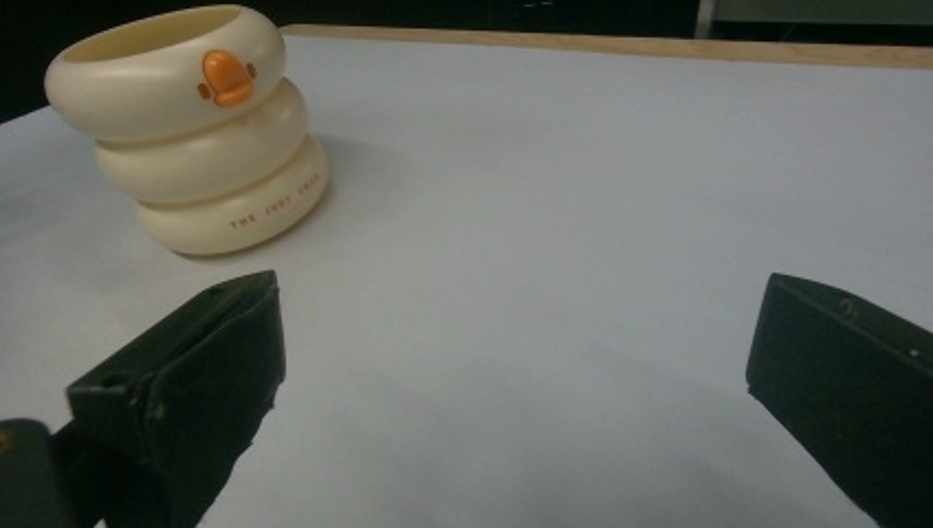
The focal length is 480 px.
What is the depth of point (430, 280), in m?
0.213
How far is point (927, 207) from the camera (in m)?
0.202
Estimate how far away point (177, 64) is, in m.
0.189
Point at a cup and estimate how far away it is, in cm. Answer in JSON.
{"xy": [170, 86], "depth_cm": 19.0}
